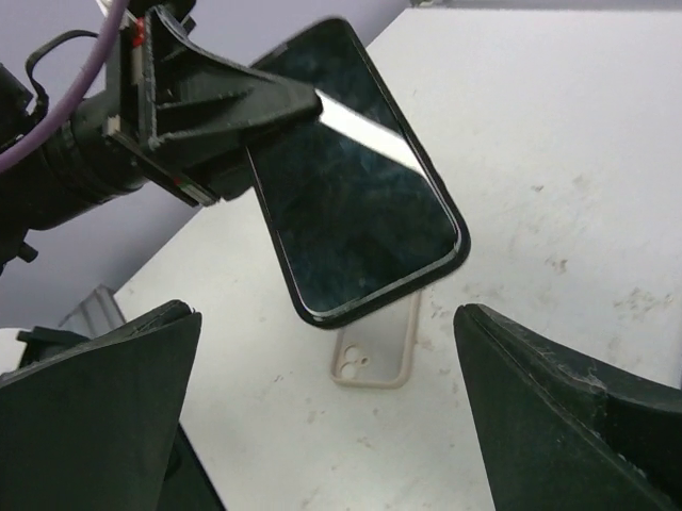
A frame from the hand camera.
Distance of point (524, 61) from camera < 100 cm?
Yes.
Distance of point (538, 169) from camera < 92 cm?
Yes.
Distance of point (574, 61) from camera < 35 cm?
No.
